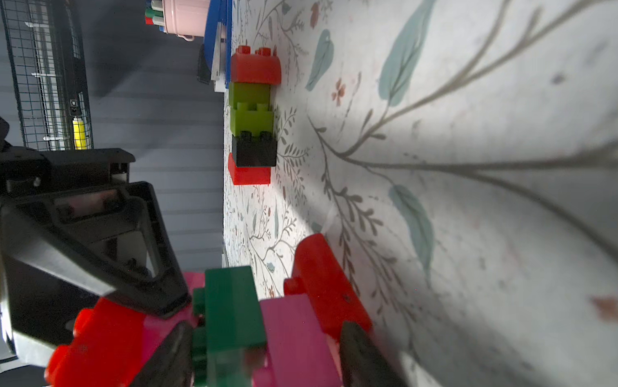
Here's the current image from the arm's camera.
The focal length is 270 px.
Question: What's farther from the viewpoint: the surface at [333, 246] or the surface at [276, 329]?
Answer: The surface at [333, 246]

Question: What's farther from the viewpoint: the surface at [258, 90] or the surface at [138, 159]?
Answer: The surface at [138, 159]

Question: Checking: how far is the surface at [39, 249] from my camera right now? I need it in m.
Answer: Approximately 0.105 m

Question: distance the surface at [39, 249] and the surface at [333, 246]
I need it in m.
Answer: Approximately 0.129 m

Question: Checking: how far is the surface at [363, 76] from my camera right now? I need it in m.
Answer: Approximately 0.098 m

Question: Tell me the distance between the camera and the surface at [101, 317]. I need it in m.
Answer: Approximately 0.095 m

